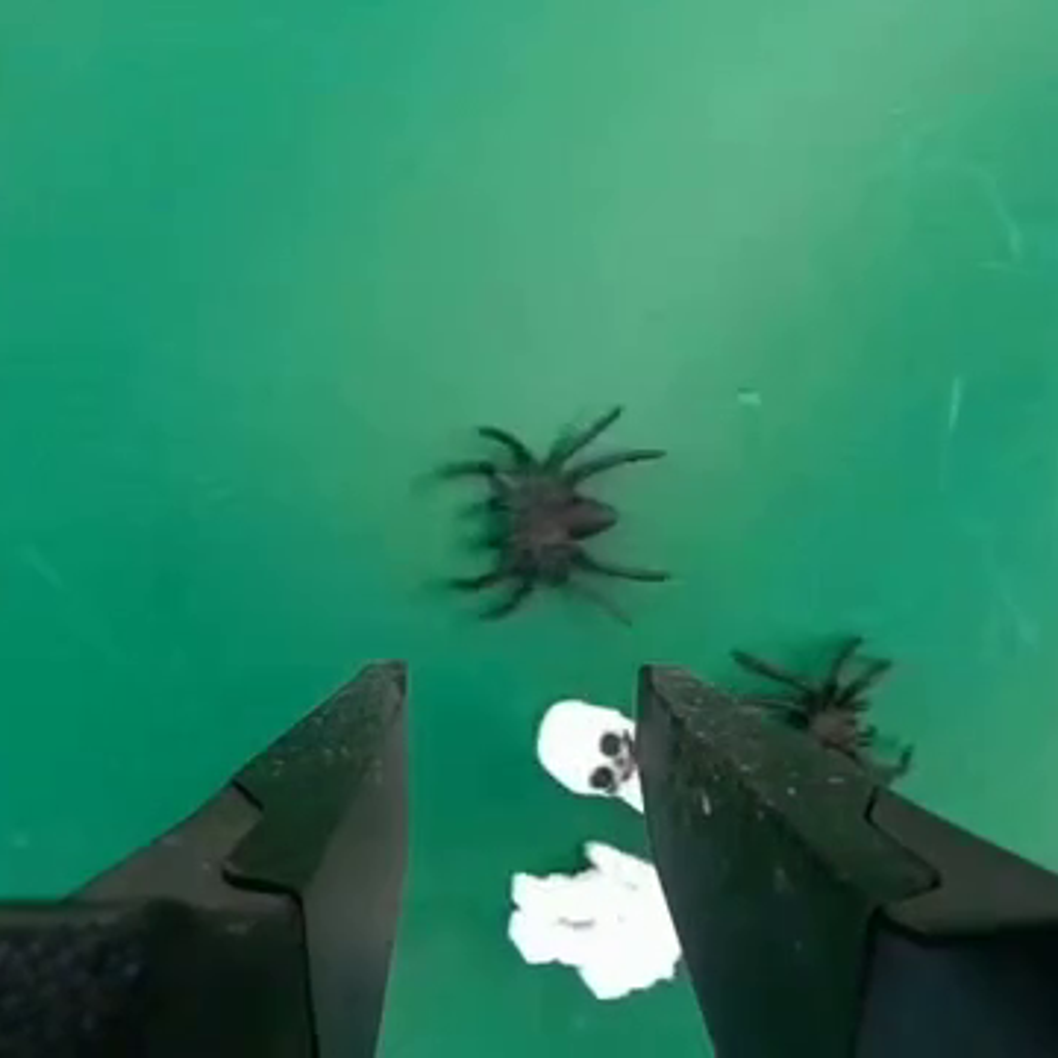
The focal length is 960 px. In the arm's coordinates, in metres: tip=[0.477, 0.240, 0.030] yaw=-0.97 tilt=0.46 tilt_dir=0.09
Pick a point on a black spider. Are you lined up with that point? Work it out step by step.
Black spider: at (539, 512)
Where the gripper would land: (476, 684)
Error right in the image ≈ 0.009 m
Error up in the image ≈ 0.024 m
Image right, in the arm's axes = (cos(yaw), sin(yaw)) = (cos(-0.97), sin(-0.97)) = (0.565, -0.825)
Image up, in the arm's axes = (-sin(yaw), cos(yaw)) = (0.825, 0.565)
Move = error right · image right + error up · image up = 0.009 · (0.565, -0.825) + 0.024 · (0.825, 0.565) = (0.025, 0.006) m
Goal = tip + move = (0.477, 0.240) + (0.025, 0.006) = (0.502, 0.246) m
Distance to move = √(0.025² + 0.006²) = 0.026 m
Lined up (within 0.02 m)? 0.026 ≥ 0.02, so no
